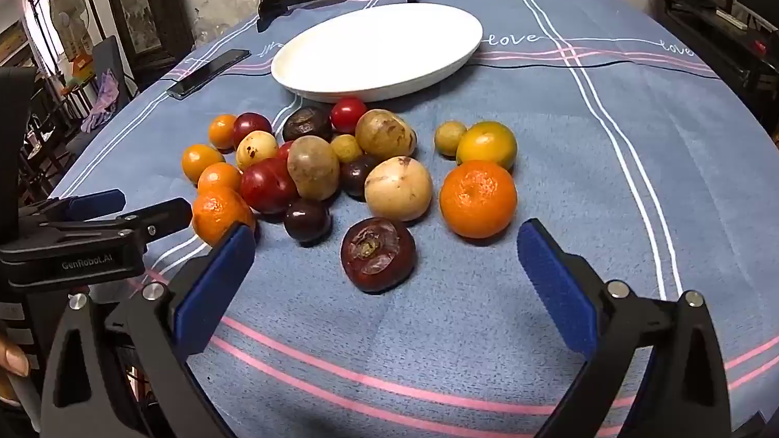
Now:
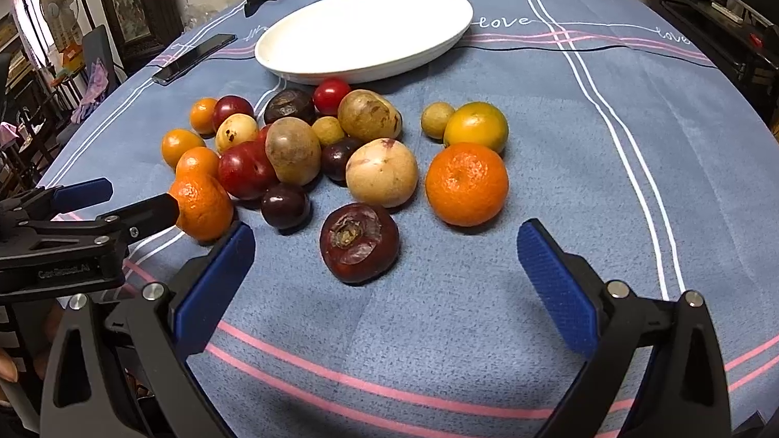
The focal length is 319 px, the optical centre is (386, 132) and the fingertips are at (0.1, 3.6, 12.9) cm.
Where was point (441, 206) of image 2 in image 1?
[454, 219]
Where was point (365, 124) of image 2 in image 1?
[382, 143]
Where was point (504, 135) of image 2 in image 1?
[513, 152]
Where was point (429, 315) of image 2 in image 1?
[443, 320]
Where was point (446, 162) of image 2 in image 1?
[459, 179]
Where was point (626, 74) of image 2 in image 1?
[630, 88]
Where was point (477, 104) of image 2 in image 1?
[488, 123]
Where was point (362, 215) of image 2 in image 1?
[381, 229]
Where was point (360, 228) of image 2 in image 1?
[379, 241]
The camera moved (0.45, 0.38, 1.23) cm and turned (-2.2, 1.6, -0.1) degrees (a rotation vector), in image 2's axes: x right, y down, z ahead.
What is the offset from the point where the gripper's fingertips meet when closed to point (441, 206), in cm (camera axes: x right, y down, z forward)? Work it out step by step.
Match in image 1: (454, 219)
Lens distortion: small
Corrected for the turn = (454, 219) rotated by (2.2, -1.6, 0.1) degrees = (444, 206)
Disparity in x = 444 - 441 = 3 px, too small to triangulate
Estimated depth ≈ 15.5 cm
Right of the camera ≈ 2.8 cm
Down from the camera ≈ 3.7 cm
From the fingertips = (right, down, depth) - fingertips = (2.8, 3.7, 15.5) - (0.1, 3.6, 12.9) = (2.7, 0.1, 2.6) cm
Between the fingers? no
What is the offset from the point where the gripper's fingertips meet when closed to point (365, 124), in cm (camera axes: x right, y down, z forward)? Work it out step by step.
Match in image 1: (382, 143)
Lens distortion: small
Corrected for the turn = (382, 143) rotated by (2.2, -1.6, 0.1) degrees = (373, 131)
Disparity in x = 373 - 365 = 8 px, too small to triangulate
Estimated depth ≈ 20.3 cm
Right of the camera = (x - centre x) × depth / focal length = (365 - 386) × 20.3 / 319 = -1.3 cm
Down from the camera = (y - centre y) × depth / focal length = (124 - 132) × 20.3 / 319 = -0.5 cm
From the fingertips = (right, down, depth) - fingertips = (-1.3, -0.5, 20.3) - (0.1, 3.6, 12.9) = (-1.4, -4.1, 7.4) cm
Between the fingers? no
